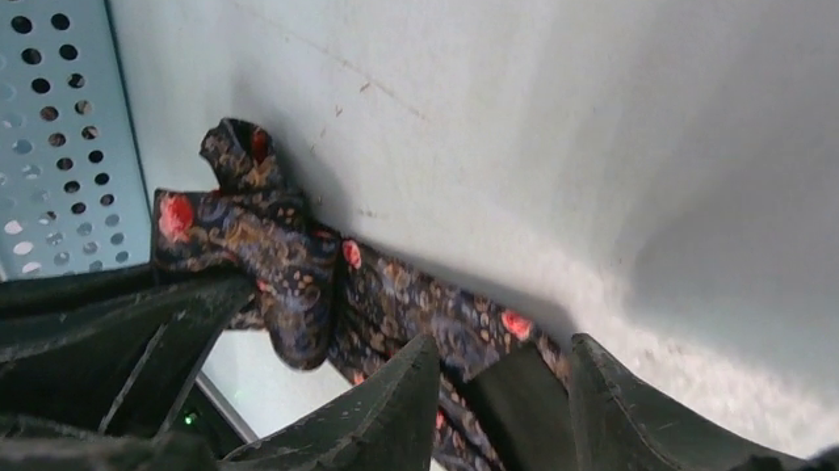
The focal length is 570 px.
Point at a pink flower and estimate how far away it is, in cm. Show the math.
Position in the image: (176, 209)
Opposite edges: (174, 240), (177, 195)
Size in the image = √((177 − 174)² + (240 − 195)²) = 45 px
True size ≈ 1.7 cm
Depth = focal length × true size ÷ size in the image = 570 × 1.7 ÷ 45 = 21.5 cm
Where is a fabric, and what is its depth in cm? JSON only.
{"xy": [342, 303], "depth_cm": 23.6}
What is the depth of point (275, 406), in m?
0.361
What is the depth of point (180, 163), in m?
0.305
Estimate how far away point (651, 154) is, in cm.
13.1
